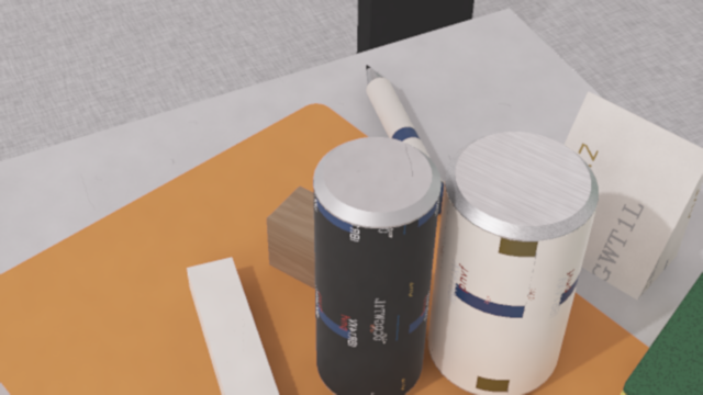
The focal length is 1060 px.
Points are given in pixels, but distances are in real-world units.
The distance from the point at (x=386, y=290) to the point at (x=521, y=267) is 58 millimetres.
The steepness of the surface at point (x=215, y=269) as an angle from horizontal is 0°.
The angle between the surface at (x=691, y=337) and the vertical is 90°.
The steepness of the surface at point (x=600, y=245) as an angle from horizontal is 61°.
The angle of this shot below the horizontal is 45°.
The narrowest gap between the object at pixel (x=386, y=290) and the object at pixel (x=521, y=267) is 4 millimetres.
